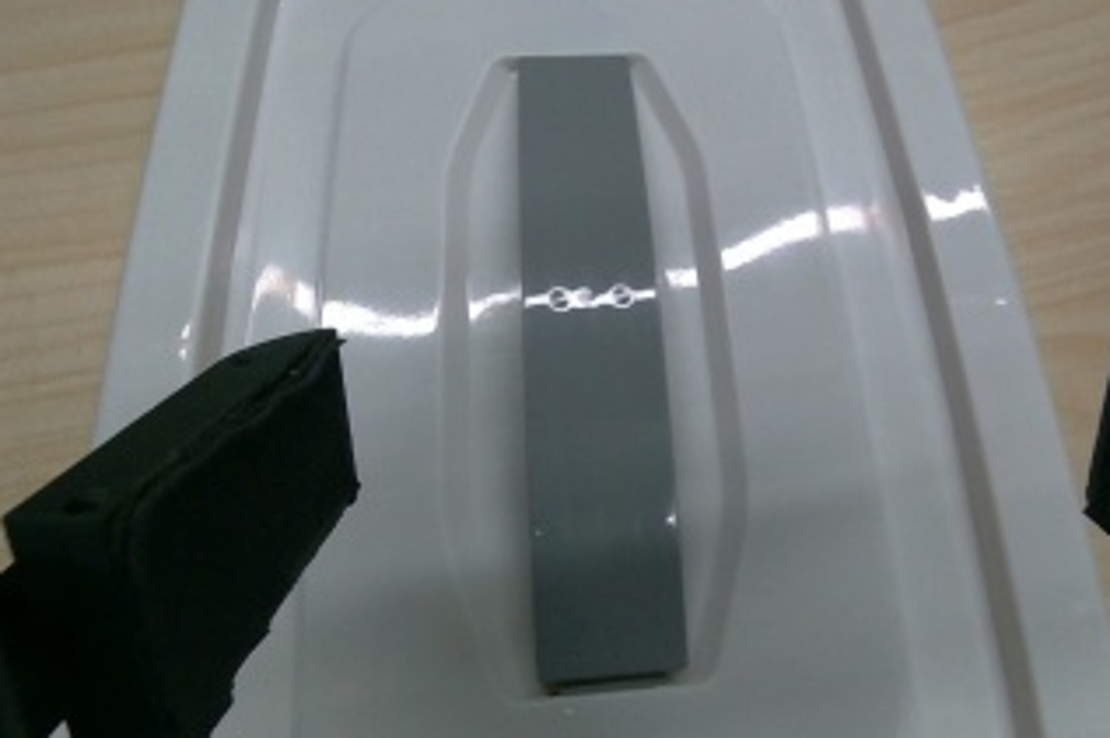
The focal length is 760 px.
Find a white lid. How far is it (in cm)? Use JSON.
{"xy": [611, 250], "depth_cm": 14.6}
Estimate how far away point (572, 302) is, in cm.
14.0
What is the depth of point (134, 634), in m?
0.057
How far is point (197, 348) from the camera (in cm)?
14.3
